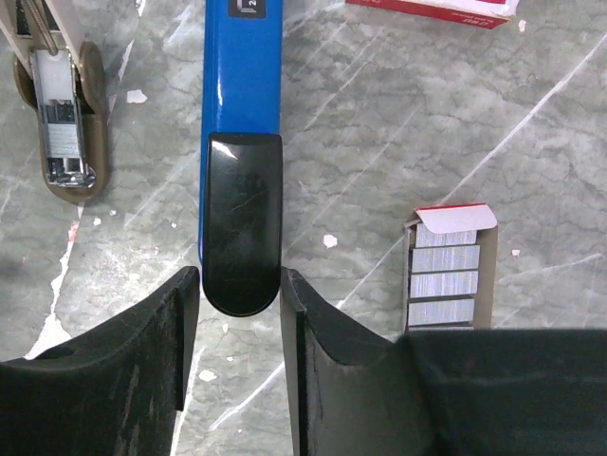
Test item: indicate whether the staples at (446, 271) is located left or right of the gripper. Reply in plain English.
Right.
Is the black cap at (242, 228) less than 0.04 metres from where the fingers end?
yep
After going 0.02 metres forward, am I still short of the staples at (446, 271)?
yep
